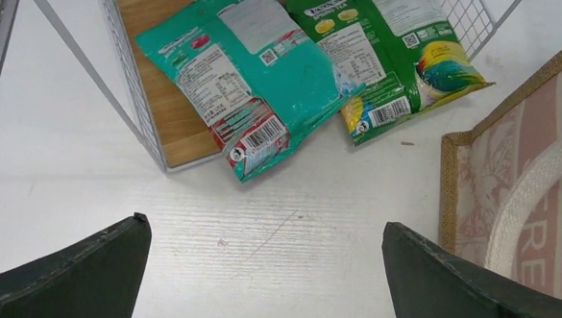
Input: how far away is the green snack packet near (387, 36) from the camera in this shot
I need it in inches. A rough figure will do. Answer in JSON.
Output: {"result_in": 15}
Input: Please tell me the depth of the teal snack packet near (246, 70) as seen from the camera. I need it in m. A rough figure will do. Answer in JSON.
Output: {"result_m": 0.36}
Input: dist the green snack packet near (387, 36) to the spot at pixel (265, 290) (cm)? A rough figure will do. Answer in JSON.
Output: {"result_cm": 25}
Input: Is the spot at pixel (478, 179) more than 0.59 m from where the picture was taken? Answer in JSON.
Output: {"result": false}
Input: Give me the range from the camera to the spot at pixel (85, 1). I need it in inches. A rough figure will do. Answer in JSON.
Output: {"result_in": 17}
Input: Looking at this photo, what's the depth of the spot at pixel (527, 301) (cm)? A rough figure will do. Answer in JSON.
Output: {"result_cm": 8}
